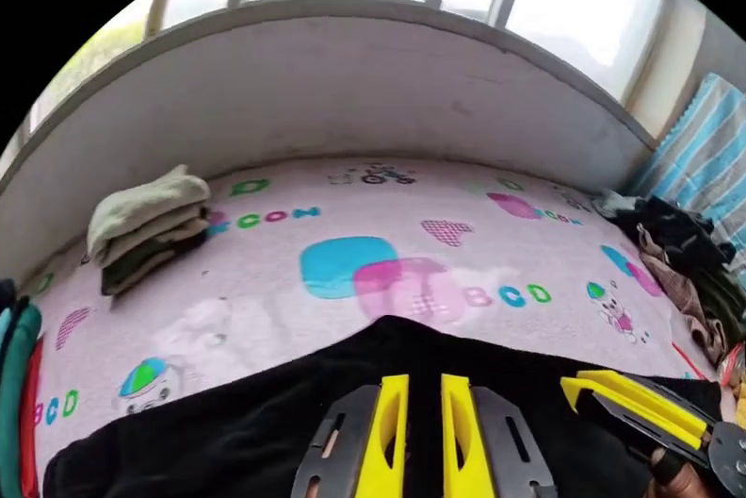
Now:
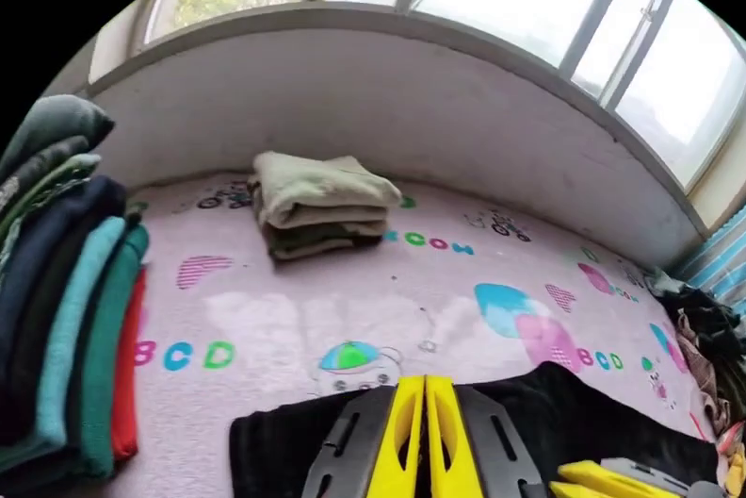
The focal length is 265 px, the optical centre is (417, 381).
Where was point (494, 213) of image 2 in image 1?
[371, 166]
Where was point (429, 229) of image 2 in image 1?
[271, 205]
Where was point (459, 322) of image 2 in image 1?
[267, 299]
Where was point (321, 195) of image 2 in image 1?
[123, 223]
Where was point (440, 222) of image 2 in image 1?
[291, 193]
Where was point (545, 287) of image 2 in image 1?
[422, 225]
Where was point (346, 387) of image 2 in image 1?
[133, 410]
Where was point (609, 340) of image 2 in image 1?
[528, 270]
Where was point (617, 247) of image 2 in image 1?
[550, 175]
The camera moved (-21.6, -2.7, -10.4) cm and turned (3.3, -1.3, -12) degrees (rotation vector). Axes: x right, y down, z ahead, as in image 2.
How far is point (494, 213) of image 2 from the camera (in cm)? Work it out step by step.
In image 1: (371, 166)
Lens distortion: too large to triangulate
Estimated depth ≈ 67.4 cm
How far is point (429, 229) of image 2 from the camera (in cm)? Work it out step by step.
In image 1: (271, 205)
Lens distortion: too large to triangulate
Estimated depth ≈ 51.4 cm
